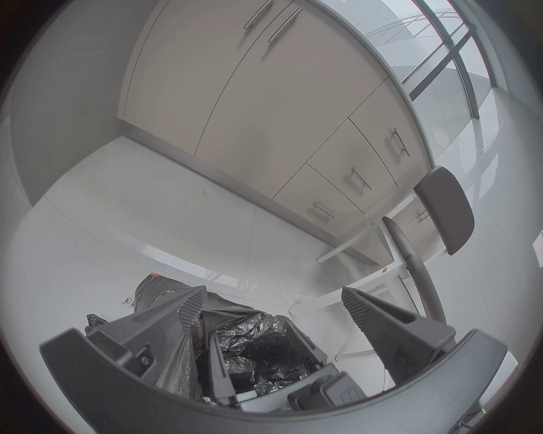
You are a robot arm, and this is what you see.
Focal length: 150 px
(1) The surface at (369, 103) and the surface at (353, 228): which of them is farther from the lens?
Solution: the surface at (353, 228)
(2) distance camera the surface at (247, 171)
Solution: approximately 22.2 in
(3) Depth check: which is nearer the camera, the surface at (216, 239) or the surface at (235, 290)?
Solution: the surface at (235, 290)
(4) which is deeper the surface at (275, 312) or the surface at (167, 253)
Solution: the surface at (275, 312)
